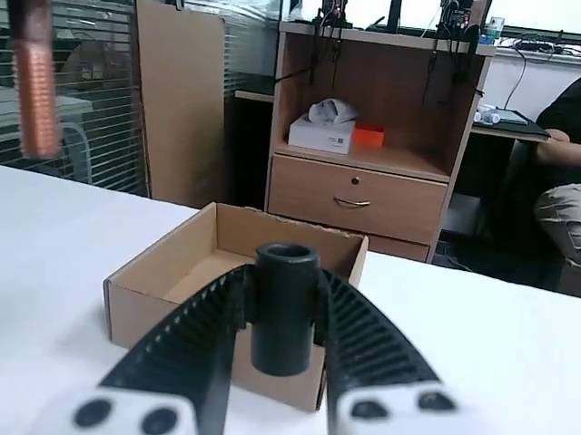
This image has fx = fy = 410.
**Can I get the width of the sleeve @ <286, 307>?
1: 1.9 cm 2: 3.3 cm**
1: 1.9 cm

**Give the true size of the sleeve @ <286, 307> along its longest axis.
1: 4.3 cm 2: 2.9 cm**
1: 4.3 cm

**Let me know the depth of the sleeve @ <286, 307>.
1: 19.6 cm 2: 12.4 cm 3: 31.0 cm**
2: 12.4 cm

